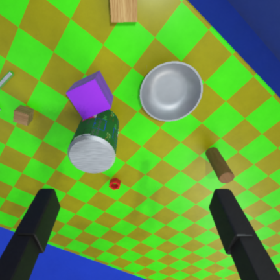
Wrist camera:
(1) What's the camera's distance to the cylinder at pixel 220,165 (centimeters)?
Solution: 38.3 cm
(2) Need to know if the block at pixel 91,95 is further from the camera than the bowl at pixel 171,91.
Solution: No
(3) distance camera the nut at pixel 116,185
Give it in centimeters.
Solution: 47.9 cm
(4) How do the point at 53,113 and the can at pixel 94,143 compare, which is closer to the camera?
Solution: The can at pixel 94,143
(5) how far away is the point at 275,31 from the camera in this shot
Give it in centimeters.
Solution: 86.1 cm
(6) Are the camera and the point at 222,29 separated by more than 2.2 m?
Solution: No
